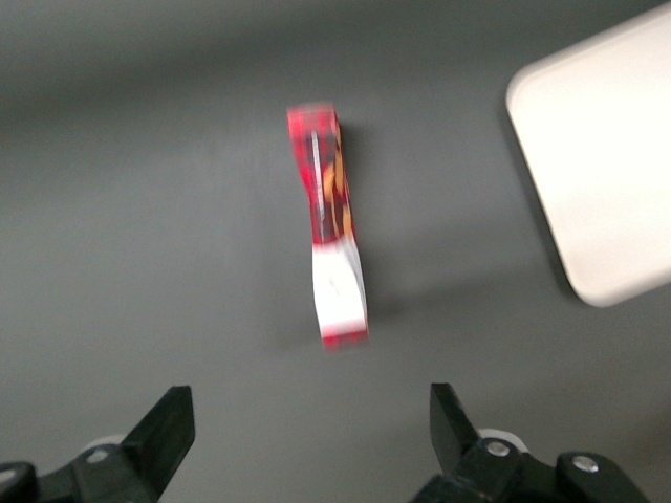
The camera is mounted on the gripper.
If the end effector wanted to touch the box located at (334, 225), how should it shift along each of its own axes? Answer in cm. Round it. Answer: right 1, up 5 and forward 20
